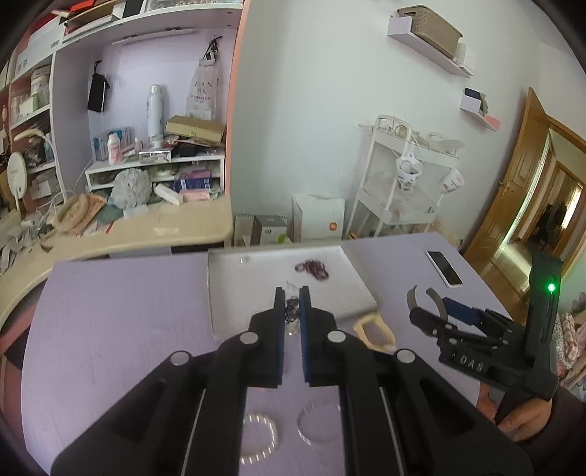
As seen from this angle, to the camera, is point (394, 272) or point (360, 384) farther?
point (394, 272)

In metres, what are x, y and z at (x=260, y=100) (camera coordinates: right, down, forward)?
(-0.117, -0.514, 0.713)

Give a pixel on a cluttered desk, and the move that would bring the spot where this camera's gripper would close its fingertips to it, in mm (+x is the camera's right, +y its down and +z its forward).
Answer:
(128, 227), offset (-434, -66, 351)

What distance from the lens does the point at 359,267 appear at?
469 millimetres

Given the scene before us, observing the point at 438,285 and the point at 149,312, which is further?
the point at 438,285

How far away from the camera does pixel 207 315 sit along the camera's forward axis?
337 millimetres

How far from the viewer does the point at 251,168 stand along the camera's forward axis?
882 mm

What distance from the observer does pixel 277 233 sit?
754 mm

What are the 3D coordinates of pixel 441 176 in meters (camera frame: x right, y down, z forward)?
(0.749, -0.315, 0.922)

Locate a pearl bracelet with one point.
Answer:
[262,439]

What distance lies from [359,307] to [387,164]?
713mm

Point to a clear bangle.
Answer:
[318,424]

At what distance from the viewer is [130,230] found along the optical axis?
1.557 feet

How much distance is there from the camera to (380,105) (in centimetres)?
81.3

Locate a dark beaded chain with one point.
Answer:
[292,314]

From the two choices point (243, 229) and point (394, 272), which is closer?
point (394, 272)

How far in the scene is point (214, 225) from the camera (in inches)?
21.40

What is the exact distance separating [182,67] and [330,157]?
0.716 m

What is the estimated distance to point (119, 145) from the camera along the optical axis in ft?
1.670

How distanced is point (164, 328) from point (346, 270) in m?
0.371

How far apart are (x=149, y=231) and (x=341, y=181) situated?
0.848 metres
